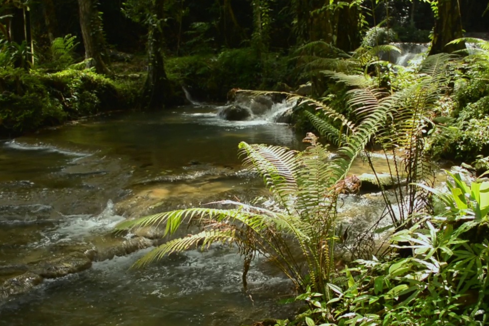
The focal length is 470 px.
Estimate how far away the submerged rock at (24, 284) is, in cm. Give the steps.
Opposite edges: (1, 291), (42, 277)
Actual size ≈ 38.6 cm
Size in pixels = √((42 - 1)² + (291 - 277)²) = 43 px
Depth = focal length × actual size / size in pixels = 470 × 38.6 / 43 = 421.9 cm
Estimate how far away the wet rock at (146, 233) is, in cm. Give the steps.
Opposite edges: (132, 232), (164, 232)
Actual size ≈ 34.7 cm
Size in pixels = 164 - 132 = 32 px
Depth = focal length × actual size / size in pixels = 470 × 34.7 / 32 = 509.7 cm
